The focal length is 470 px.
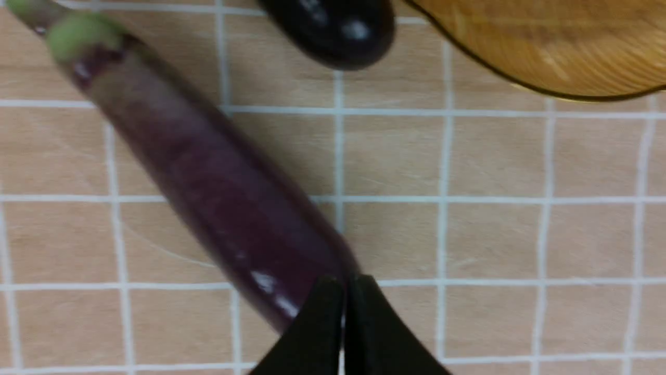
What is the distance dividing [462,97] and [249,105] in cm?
9.3

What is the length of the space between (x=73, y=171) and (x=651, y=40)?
0.854 feet

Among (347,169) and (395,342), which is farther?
(347,169)

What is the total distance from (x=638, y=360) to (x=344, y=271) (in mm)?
171

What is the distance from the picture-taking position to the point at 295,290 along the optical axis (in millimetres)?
167

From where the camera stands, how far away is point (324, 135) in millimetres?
206

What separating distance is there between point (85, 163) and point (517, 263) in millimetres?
198

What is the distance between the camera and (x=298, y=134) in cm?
20.5

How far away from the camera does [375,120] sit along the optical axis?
0.678 feet

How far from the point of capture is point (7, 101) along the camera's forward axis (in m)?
0.20

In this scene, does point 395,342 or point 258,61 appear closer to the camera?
point 395,342

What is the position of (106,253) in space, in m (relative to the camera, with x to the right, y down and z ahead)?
(-0.101, 0.027, 0.208)

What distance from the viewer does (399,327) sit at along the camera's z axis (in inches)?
3.52

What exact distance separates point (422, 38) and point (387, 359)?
160 millimetres

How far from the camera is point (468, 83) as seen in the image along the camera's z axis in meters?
0.21

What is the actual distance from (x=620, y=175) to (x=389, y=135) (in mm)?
110

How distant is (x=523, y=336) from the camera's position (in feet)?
0.74

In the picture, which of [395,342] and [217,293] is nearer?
[395,342]

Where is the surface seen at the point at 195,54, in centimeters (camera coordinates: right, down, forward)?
(-5.8, -5.8, 19.6)

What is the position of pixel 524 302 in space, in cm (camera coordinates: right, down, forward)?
(8.9, 5.2, 22.3)

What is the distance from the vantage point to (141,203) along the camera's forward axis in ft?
0.67
